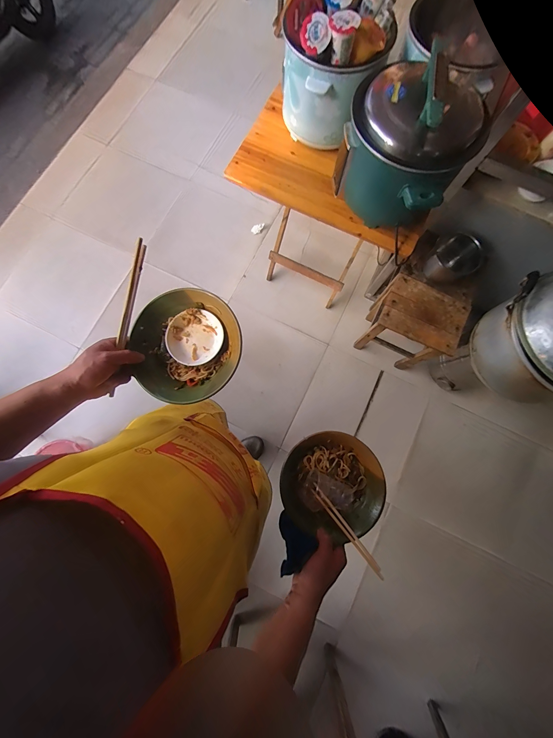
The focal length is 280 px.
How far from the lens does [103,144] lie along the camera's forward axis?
5.682ft

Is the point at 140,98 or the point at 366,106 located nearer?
the point at 366,106

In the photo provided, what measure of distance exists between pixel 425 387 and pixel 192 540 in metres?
1.575

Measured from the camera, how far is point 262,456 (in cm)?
137.8

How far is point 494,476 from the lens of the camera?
1.433 m

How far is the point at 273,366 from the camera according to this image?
1451 mm

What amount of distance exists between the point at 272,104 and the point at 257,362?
1.022m

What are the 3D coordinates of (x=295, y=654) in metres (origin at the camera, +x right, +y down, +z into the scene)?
(0.027, 0.419, 0.406)

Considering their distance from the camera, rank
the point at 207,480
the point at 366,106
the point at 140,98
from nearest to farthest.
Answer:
the point at 207,480 < the point at 366,106 < the point at 140,98

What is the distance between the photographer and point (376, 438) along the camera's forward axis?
5.289 feet

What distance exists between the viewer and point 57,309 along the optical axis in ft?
5.683

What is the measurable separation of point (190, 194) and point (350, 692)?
276.3cm

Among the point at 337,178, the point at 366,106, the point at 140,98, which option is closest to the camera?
the point at 366,106

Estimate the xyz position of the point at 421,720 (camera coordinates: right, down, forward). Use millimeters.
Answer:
(604, 1460, 1149)

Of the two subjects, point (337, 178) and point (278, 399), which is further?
point (278, 399)

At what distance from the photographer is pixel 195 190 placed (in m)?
1.692

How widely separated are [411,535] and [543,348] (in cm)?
125.7

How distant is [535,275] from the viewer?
0.844 metres

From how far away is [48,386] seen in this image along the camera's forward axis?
402mm

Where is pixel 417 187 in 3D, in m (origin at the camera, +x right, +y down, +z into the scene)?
(0.348, -0.449, 0.683)

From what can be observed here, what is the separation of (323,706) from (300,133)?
2.217 metres

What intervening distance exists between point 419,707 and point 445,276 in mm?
1807

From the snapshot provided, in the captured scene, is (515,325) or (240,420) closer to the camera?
(515,325)
